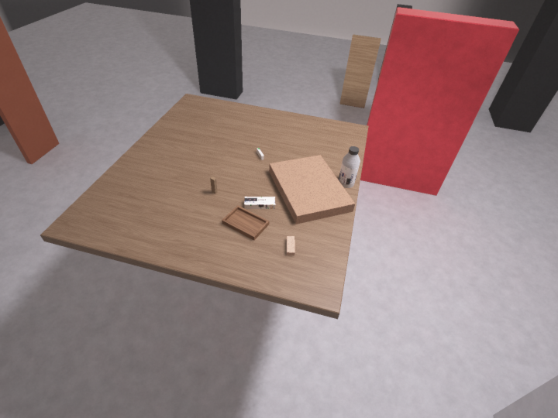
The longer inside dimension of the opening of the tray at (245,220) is 4.0 inches.
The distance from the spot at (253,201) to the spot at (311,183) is 7.5 inches.
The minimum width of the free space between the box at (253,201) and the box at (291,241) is 4.8 inches.
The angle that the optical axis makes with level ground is 44°.
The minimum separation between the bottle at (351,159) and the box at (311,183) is 0.6 inches.
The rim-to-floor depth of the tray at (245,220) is 0.3 inches.
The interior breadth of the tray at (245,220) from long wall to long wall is 2.5 inches.
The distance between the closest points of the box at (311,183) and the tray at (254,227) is 2.9 inches.
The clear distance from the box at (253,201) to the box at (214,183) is 3.7 inches.
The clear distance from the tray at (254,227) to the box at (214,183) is 3.8 inches.
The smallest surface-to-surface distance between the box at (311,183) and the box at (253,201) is 1.1 inches.
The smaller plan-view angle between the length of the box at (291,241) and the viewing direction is 2°.
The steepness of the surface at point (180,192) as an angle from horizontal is 0°.
